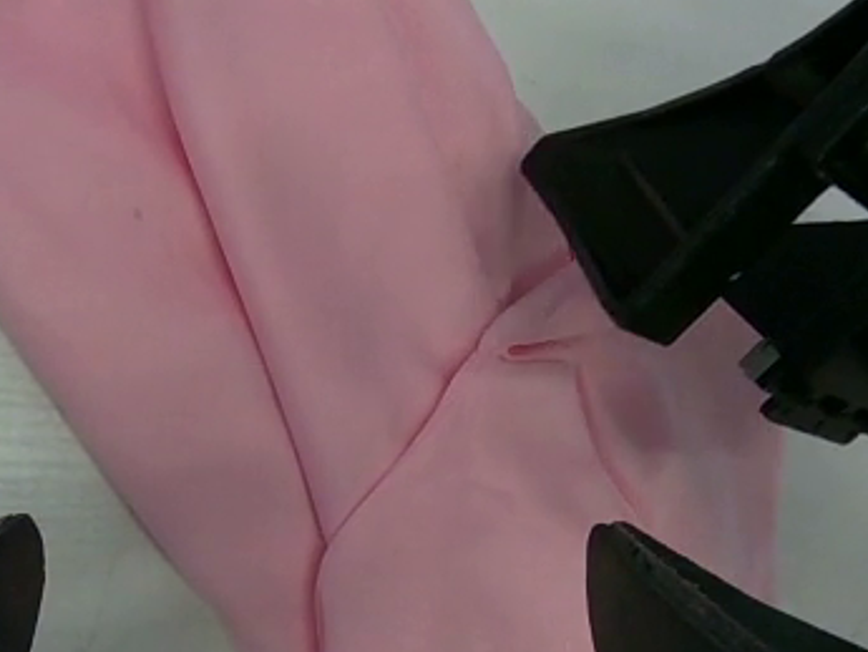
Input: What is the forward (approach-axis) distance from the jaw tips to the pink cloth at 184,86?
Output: I'd say 0.162 m.
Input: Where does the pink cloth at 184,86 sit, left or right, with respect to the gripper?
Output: Left!
